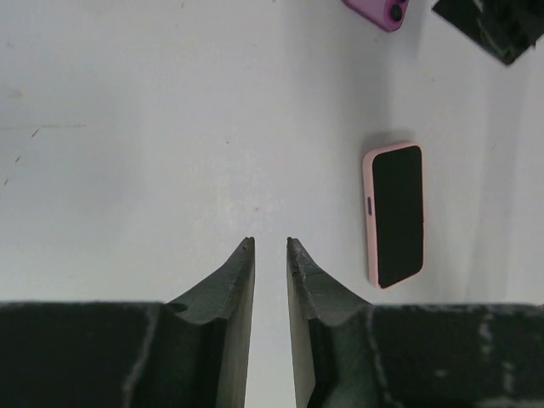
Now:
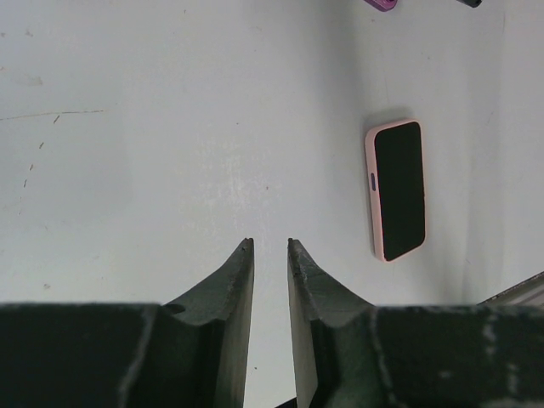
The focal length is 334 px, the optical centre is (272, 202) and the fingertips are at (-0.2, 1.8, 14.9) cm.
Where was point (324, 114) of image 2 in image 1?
[320, 135]
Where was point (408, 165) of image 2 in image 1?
[407, 190]
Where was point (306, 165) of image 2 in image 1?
[299, 187]
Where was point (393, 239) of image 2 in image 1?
[388, 265]
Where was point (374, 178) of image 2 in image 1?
[370, 202]
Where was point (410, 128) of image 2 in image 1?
[411, 152]
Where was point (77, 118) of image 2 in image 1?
[58, 132]
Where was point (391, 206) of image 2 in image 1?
[387, 231]
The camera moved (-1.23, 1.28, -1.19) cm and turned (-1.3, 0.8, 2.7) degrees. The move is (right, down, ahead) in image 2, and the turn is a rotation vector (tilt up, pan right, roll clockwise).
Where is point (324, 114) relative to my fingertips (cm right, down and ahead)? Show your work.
Match in image 1: (320, 135)
Lens distortion: small
Without the rotation = (320, 135) rotated by (1.3, -0.8, -2.7) degrees = (312, 125)
Parallax in x = 312 - 324 = -12 px
Pixels from centre = 312 - 272 = 40 px
Depth = (focal length * move right - pixels from centre * move ahead) / parallax = (334 * (-1.23) - 40 * (-1.19)) / (-12) = (-410.82 - (-47.6)) / (-12) = -363.22 / (-12) = 30.3 cm
Right of the camera = (x - centre x) * depth / focal length = (324 - 272) * 30.3 / 334 = 4.7 cm
Down from the camera = (y - centre y) * depth / focal length = (114 - 202) * 30.3 / 334 = -8.0 cm
From the fingertips = (right, down, depth) - fingertips = (4.7, -8.0, 30.3) - (-0.2, 1.8, 14.9) = (4.9, -9.8, 15.4) cm
Is that point where the fingertips would close? no
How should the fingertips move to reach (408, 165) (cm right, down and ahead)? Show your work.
Match in image 1: (407, 190)
Lens distortion: small
Without the rotation = (407, 190) rotated by (1.3, -0.8, -2.7) degrees = (401, 176)
Parallax in y = 176 - 165 = 11 px
Pixels from centre = 176 - 202 = -26 px
Depth = (focal length * move down - pixels from centre * move ahead) / parallax = (334 * 1.28 - (-26) * (-1.19)) / 11 = (427.52 - 30.94) / 11 = 396.58 / 11 = 36.1 cm
Right of the camera = (x - centre x) * depth / focal length = (408 - 272) * 36.1 / 334 = 14.7 cm
Down from the camera = (y - centre y) * depth / focal length = (165 - 202) * 36.1 / 334 = -4.0 cm
From the fingertips = (right, down, depth) - fingertips = (14.7, -4.0, 36.1) - (-0.2, 1.8, 14.9) = (14.9, -5.8, 21.2) cm
Is that point where the fingertips would close? no
